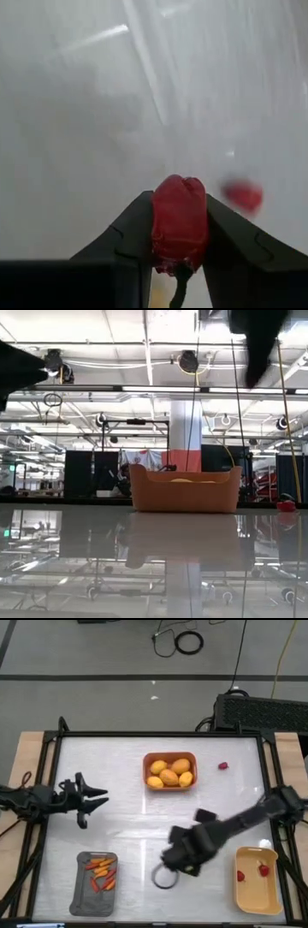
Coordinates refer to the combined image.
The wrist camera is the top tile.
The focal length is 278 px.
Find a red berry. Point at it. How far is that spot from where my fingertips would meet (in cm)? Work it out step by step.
Where the fingertips would meet: pixel (180, 202), depth ≈ 10.9 cm
Red berry: pixel (179, 221), depth ≈ 7.8 cm
Ahead = object depth - fingertip depth = 7.8 - 10.9 = -3.1 cm
Right of the fingertips ≈ -0.3 cm
Down from the fingertips ≈ 0.0 cm
Straight-line distance = √(ahead² + right² + down²) = √((-3.1)² + (-0.3)² + 0.0²) = 3.1 cm
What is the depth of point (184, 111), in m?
0.25
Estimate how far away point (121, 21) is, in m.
0.21
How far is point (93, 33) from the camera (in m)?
0.21
